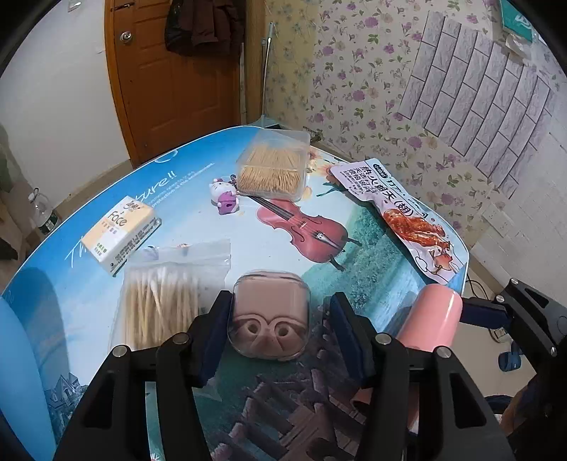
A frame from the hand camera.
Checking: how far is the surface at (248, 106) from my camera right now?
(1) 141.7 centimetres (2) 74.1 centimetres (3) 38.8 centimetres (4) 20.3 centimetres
1
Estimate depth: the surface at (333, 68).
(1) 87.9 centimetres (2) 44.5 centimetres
1
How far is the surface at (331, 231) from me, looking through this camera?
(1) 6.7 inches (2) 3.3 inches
1
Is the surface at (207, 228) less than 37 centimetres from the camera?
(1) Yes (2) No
1
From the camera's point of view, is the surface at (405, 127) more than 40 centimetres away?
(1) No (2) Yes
2
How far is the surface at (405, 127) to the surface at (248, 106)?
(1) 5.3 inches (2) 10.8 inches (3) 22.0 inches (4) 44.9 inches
4
